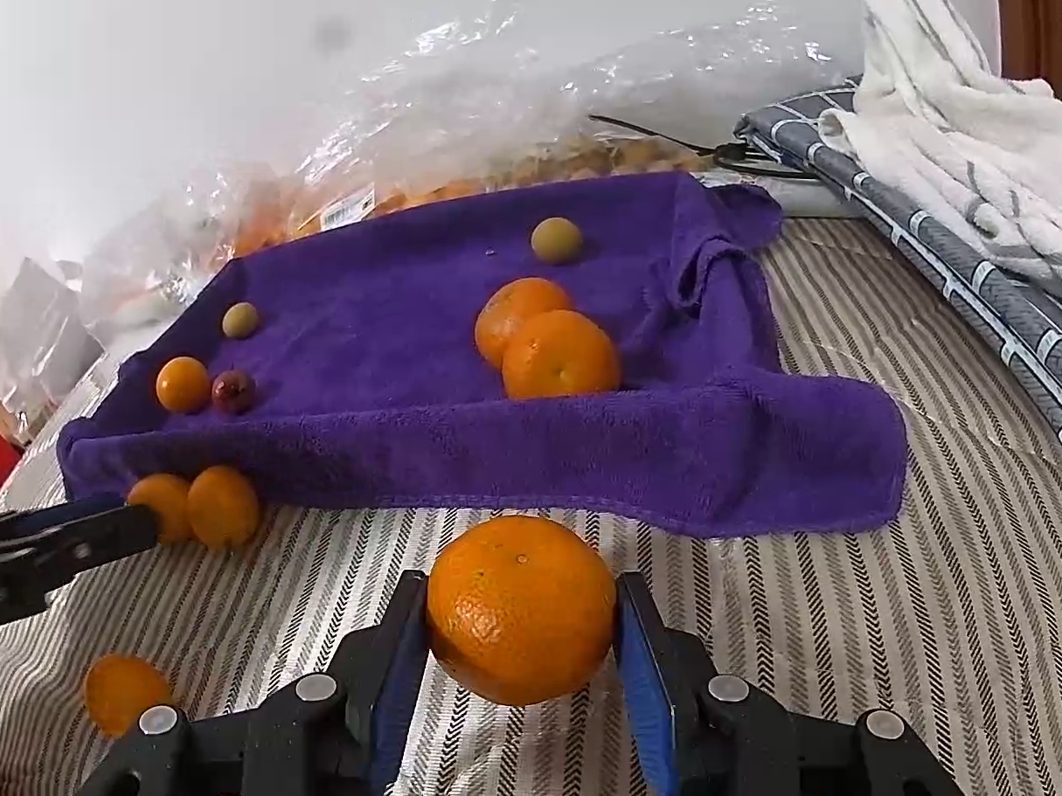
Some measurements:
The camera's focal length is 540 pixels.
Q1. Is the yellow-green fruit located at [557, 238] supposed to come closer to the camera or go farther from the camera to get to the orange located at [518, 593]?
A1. closer

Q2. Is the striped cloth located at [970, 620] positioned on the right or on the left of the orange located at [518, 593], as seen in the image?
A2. right

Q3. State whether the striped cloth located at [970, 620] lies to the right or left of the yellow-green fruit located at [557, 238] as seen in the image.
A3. right

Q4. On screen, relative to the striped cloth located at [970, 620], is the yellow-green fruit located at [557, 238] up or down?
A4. up

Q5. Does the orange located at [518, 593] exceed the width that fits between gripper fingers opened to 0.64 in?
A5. Yes.

